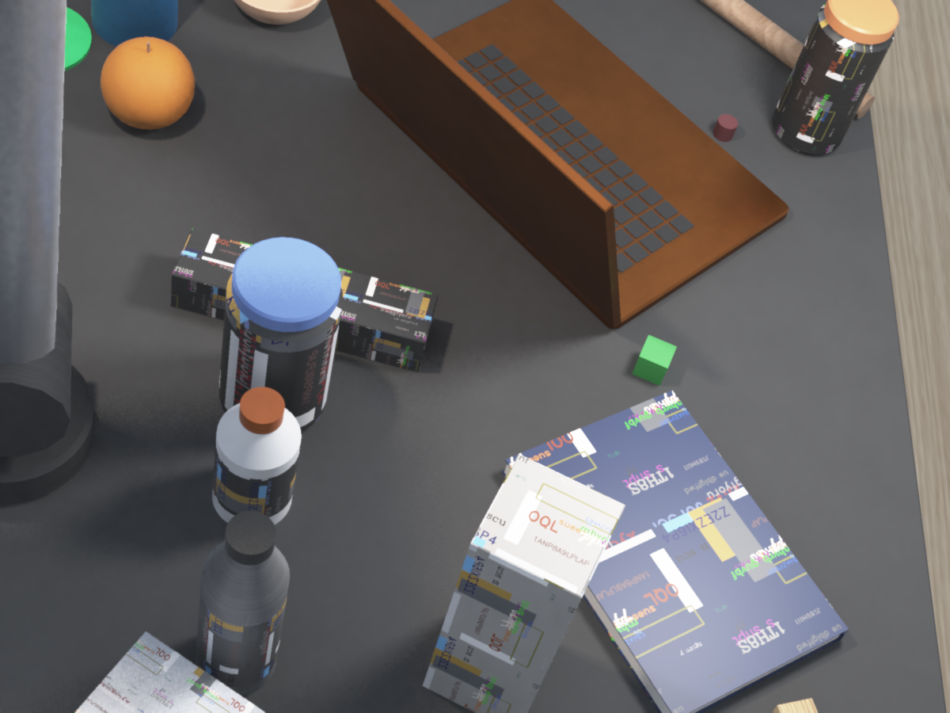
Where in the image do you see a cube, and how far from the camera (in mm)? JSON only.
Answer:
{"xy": [654, 360], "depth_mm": 1281}

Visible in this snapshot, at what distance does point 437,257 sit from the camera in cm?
133.7

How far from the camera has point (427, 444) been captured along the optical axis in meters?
1.226

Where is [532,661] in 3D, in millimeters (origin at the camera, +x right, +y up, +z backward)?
(36, -193, -1020)

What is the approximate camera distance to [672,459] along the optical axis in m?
1.236

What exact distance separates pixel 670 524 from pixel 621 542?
0.043m

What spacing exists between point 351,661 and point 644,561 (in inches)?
8.98

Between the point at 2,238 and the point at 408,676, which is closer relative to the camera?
the point at 2,238

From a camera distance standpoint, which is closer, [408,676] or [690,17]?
[408,676]

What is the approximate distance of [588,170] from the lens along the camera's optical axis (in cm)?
140.8

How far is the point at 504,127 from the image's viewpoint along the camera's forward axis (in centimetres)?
117.4

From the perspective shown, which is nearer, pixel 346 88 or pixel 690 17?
pixel 346 88

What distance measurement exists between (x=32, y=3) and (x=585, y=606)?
588 mm

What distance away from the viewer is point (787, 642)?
1.158 metres

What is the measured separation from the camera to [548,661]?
101.1cm

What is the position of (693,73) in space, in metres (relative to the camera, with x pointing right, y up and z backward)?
(0.206, 0.268, -1.526)

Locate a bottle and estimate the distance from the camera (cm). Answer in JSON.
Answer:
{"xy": [242, 604], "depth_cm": 98.2}

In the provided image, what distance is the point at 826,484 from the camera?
126.8cm

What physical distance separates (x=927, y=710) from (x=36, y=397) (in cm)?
66.4
